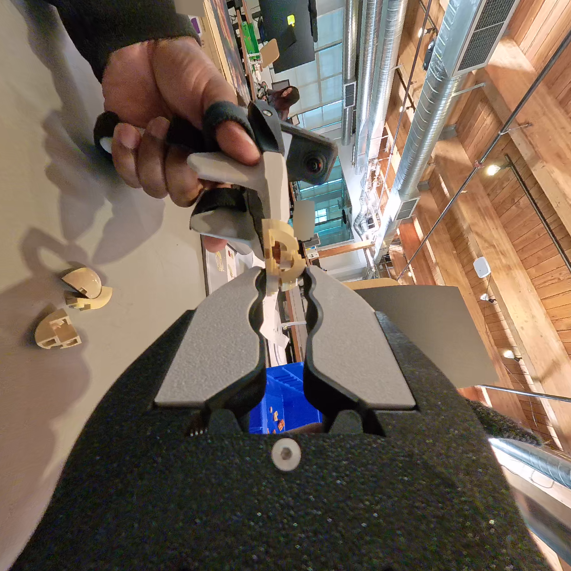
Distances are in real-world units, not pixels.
d(pixel x=192, y=73, pixel x=551, y=352): 161.6 in.
d(pixel x=6, y=492, pixel x=156, y=317): 5.1 in.
d(pixel x=111, y=187, pixel x=407, y=358): 9.5 in.
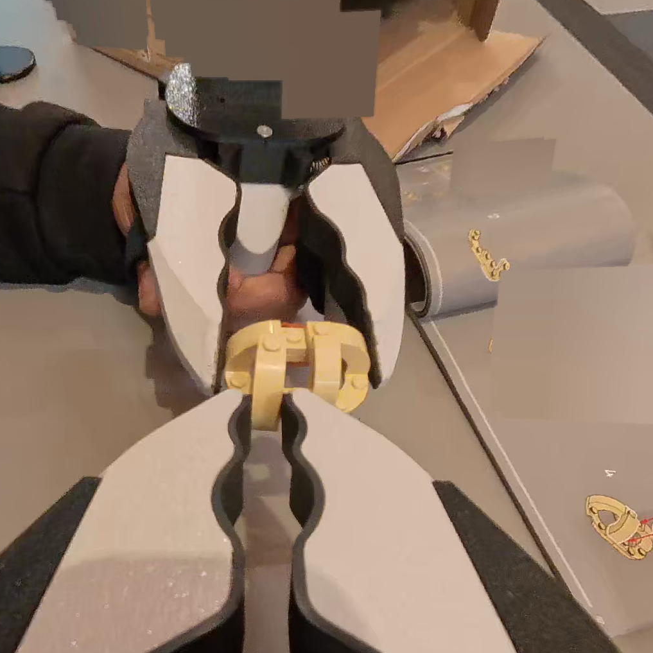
d(pixel x=204, y=295, pixel x=527, y=605): 4.9 in.
d(pixel x=479, y=65, pixel x=83, y=460): 18.5 in.
d(pixel x=111, y=235, pixel x=442, y=651): 10.6 in.
